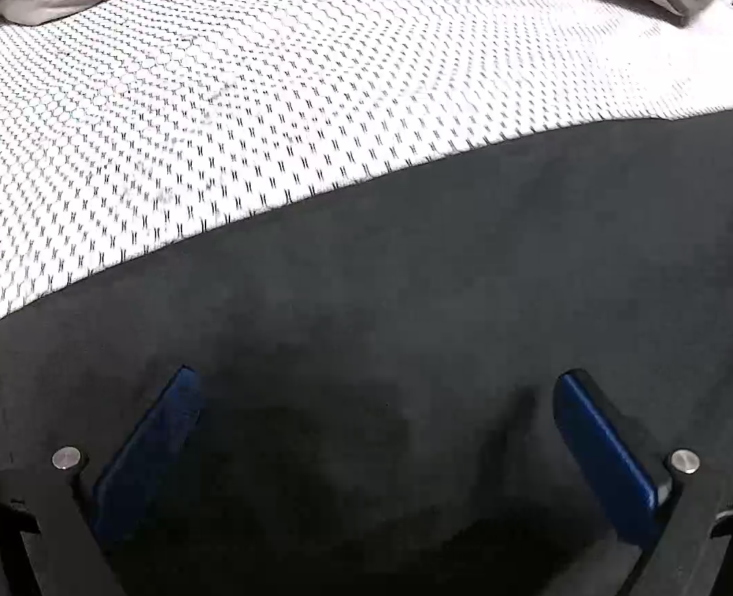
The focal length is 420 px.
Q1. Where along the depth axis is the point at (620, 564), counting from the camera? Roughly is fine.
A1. 0.11 metres

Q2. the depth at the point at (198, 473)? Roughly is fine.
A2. 0.12 metres

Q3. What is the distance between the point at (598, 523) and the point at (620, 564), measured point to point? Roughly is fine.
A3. 0.02 metres

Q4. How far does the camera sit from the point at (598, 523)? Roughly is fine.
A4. 0.11 metres

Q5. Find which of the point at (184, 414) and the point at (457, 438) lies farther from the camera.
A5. the point at (457, 438)

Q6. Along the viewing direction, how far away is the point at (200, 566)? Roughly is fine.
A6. 0.10 metres

